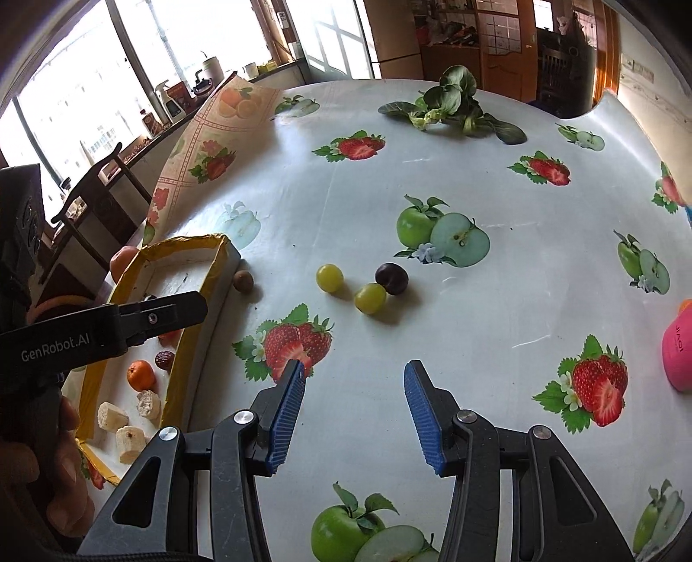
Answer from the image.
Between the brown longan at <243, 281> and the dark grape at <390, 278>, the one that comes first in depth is the dark grape.
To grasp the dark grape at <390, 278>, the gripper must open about 0.028 meters.
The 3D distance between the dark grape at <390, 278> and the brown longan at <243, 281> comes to 0.142 meters.
